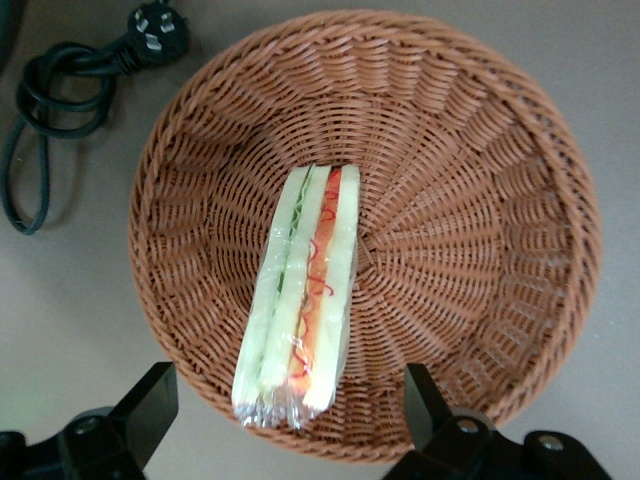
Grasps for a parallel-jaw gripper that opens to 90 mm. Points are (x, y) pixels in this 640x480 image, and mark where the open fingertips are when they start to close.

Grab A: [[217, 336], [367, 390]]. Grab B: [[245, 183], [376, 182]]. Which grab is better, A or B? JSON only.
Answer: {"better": "A", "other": "off_balance"}

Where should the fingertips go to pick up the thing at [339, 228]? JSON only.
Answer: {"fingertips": [[223, 358], [361, 322]]}

